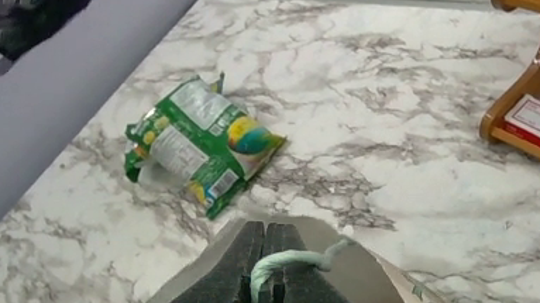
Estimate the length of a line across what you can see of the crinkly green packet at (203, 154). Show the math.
Actual size ≈ 14.0 cm
Endpoints: (155, 105), (239, 191)
Size in the image = √((239 - 155)² + (191 - 105)²) = 120 px
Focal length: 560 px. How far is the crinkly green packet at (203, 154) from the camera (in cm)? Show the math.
Depth = focal length · actual size / size in the image = 560 · 14.0 / 120 = 65.3 cm
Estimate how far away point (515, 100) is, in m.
0.544
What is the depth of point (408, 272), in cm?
50.8
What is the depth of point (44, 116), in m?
0.841
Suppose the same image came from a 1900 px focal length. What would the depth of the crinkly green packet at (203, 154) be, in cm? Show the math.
Depth = focal length · actual size / size in the image = 1900 · 14.0 / 120 = 221.7 cm
